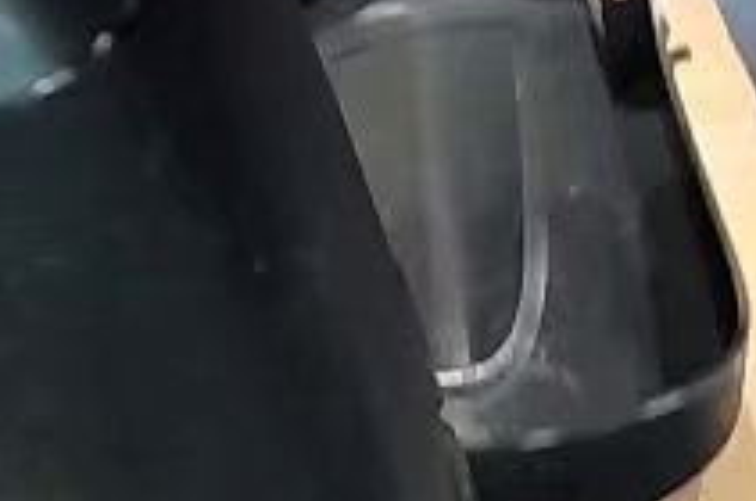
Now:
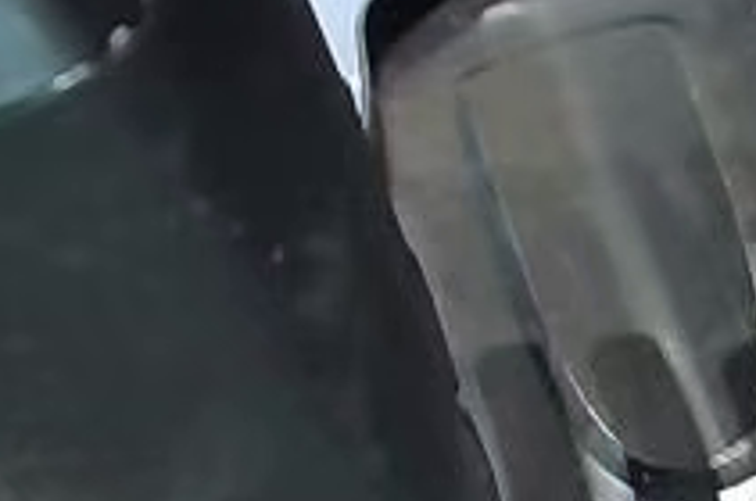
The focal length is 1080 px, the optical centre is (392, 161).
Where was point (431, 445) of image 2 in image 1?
on the gripper
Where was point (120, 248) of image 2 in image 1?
on the gripper
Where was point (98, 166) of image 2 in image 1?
on the gripper
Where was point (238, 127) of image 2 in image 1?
on the gripper
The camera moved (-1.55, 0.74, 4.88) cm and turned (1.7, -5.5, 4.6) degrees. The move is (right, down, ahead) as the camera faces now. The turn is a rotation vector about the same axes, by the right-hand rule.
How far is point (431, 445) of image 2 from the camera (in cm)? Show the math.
Match in image 1: it moves with the camera, so can't triangulate
Depth by eye ~ 9.1 cm
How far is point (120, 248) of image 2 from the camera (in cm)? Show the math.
Match in image 1: it moves with the camera, so can't triangulate
Depth by eye ~ 6.9 cm
